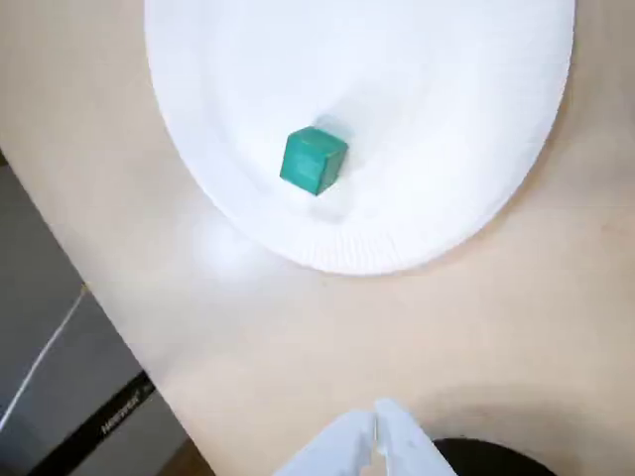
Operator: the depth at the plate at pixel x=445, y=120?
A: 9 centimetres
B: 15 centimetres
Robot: B: 15 centimetres
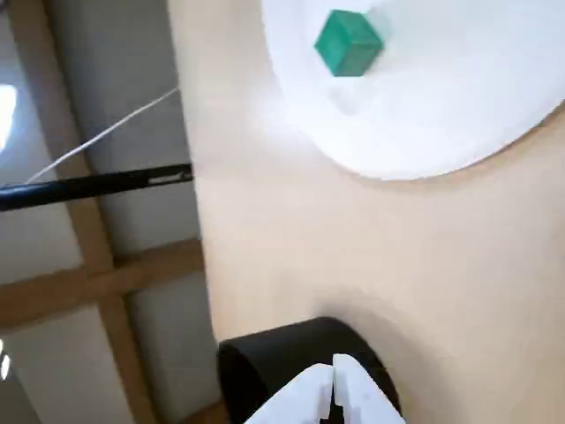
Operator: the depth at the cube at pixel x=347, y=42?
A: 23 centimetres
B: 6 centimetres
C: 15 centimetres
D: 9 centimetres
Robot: C: 15 centimetres
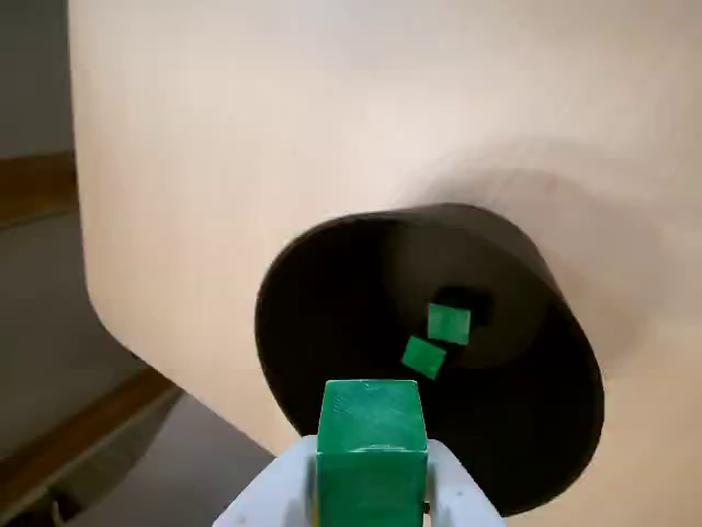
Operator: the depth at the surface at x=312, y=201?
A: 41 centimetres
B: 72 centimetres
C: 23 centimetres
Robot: C: 23 centimetres
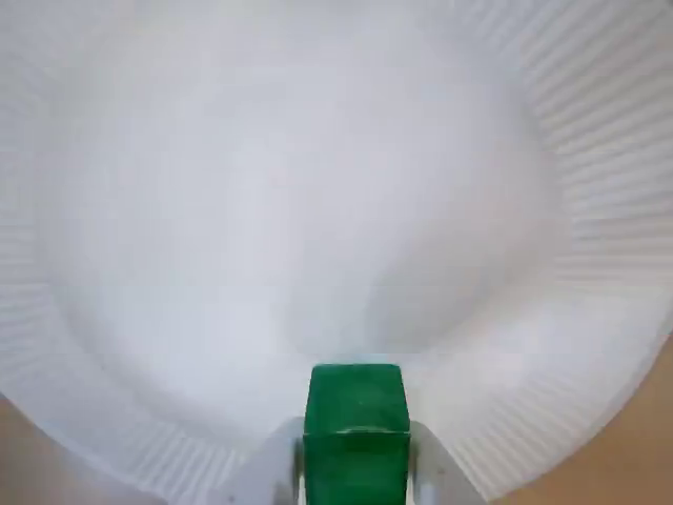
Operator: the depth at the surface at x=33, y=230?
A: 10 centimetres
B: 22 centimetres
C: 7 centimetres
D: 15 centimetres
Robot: A: 10 centimetres
